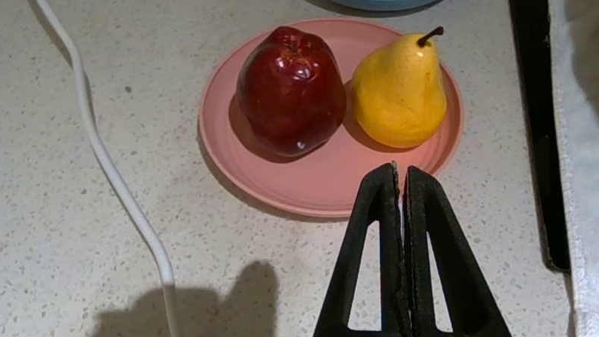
[request] Please report the distance between the lens and the black strip.
[A] 5.6 inches
[B] 11.8 inches
[C] 17.2 inches
[D] 8.1 inches
[reply] C
[request] I'm wondering whether the red apple is less wide than 1.1 inches.
[A] No
[B] Yes
[reply] A
[request] The yellow pear: how wide?
[A] 2.6 inches
[B] 1.8 inches
[reply] A
